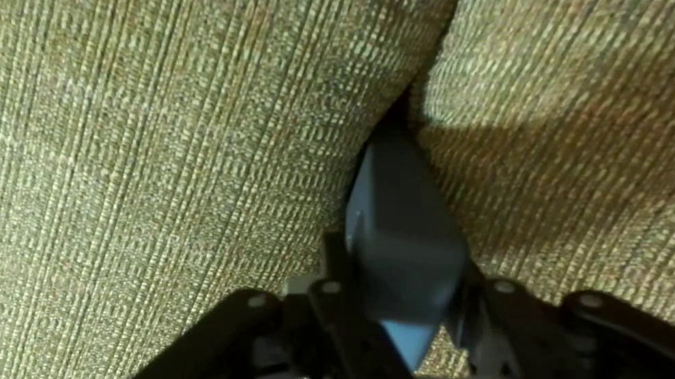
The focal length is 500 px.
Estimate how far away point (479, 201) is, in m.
0.19
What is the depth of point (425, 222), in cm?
14.4
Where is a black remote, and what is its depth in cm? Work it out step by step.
Position in the image: (410, 238)
Endpoints: (356, 262), (460, 230)
Span in the image = √((460 - 356)² + (262 - 230)²) = 109 px
Physical span ≈ 3.1 cm
Distance = focal length × physical span / span in the image = 500 × 3.1 / 109 = 14.2 cm
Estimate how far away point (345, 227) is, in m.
0.21
